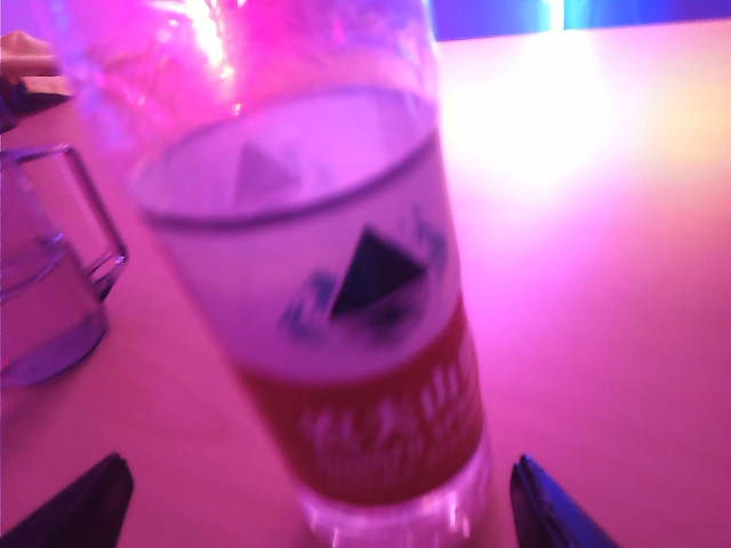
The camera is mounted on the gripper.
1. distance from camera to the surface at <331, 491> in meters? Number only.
0.135
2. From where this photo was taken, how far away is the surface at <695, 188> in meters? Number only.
0.290
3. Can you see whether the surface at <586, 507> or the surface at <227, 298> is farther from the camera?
surface at <586, 507>
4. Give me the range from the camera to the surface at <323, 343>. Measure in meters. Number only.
0.102
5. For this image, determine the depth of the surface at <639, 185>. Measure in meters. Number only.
0.305
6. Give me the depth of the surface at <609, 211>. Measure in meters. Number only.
0.290
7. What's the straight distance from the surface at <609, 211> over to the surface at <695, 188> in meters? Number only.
0.049
